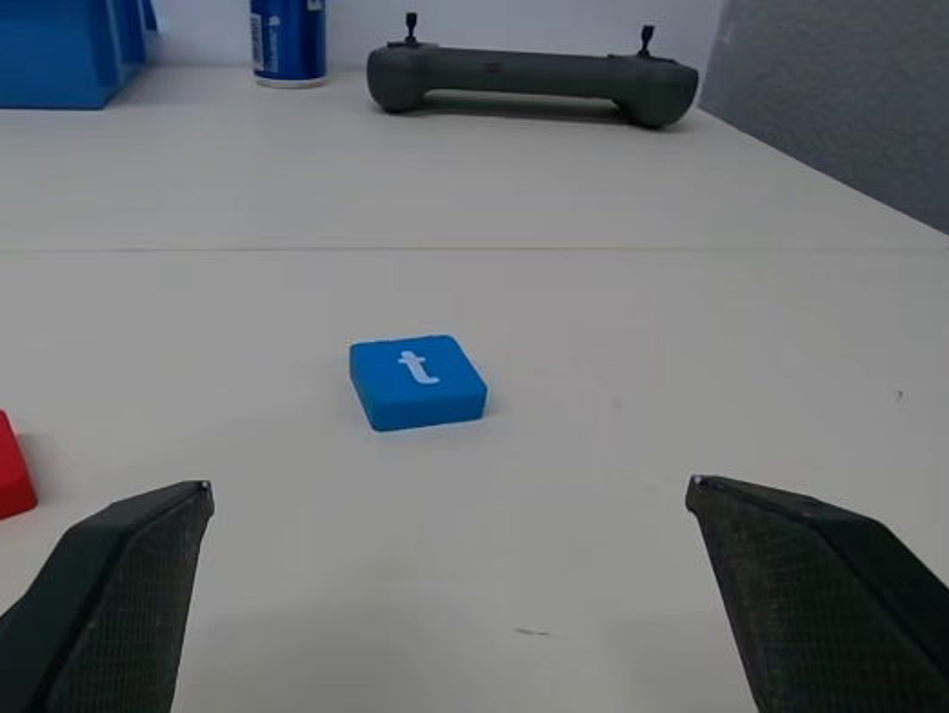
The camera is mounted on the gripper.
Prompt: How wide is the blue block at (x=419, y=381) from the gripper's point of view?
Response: 35 mm

